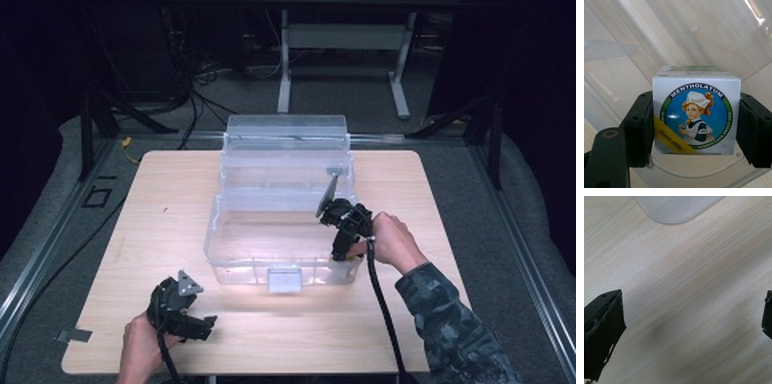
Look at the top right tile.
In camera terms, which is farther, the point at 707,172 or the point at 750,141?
the point at 707,172

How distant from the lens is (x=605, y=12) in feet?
0.532

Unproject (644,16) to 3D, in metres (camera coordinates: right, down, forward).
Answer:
(-0.032, -0.074, 0.162)

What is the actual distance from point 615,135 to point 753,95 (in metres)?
0.155

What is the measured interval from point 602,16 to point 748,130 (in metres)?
0.163

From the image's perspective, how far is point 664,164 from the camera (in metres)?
0.203

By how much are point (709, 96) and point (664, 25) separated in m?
0.107

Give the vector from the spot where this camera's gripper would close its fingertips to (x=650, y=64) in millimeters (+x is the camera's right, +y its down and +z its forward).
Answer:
(-37, -36, 62)

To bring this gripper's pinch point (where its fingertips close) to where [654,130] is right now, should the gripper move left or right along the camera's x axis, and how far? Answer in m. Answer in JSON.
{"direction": "left", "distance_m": 0.022}

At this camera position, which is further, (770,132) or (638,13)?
(638,13)

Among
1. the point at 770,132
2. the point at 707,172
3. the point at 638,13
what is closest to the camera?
the point at 770,132

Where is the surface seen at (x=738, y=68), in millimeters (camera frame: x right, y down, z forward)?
(62, -26, 174)

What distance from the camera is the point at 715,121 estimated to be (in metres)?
0.088

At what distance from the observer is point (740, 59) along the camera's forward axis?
0.171m

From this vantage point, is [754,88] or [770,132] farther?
[754,88]

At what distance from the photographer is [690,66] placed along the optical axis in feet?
0.528

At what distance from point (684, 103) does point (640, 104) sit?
0.022 metres

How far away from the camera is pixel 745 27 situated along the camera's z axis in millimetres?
164

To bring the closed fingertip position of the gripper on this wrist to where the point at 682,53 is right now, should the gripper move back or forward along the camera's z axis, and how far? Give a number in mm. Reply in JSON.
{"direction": "forward", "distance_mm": 58}

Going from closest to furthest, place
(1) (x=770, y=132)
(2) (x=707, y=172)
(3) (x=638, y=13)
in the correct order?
(1) (x=770, y=132) → (3) (x=638, y=13) → (2) (x=707, y=172)

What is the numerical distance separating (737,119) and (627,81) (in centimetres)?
12.6

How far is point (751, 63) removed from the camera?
0.566 ft

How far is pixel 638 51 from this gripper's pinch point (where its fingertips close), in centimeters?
9.1

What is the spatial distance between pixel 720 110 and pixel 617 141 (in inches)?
2.02

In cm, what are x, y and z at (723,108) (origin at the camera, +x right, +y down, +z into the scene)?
(2.3, 0.7, 8.8)

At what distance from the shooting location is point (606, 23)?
6.48 inches

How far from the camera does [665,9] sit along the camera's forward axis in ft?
0.527
